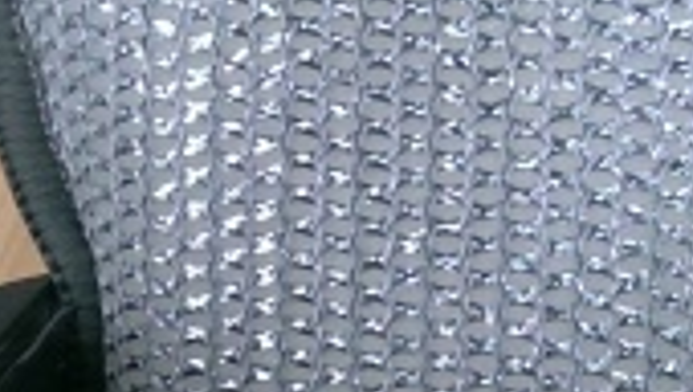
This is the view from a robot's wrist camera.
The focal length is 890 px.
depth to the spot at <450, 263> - 79 millimeters
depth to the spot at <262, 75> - 79 millimeters
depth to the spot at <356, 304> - 79 millimeters
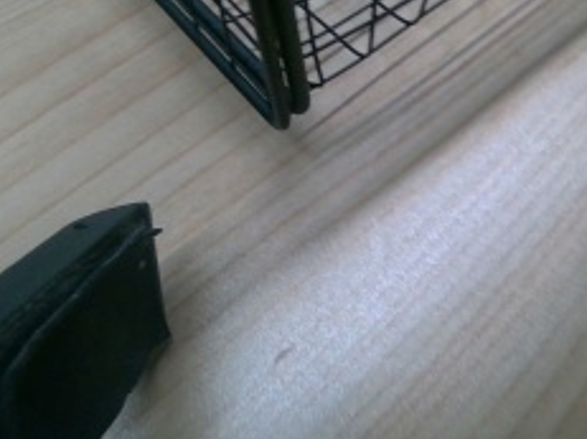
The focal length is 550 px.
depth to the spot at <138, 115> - 123 millimeters
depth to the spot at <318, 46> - 123 millimeters
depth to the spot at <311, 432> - 94 millimeters
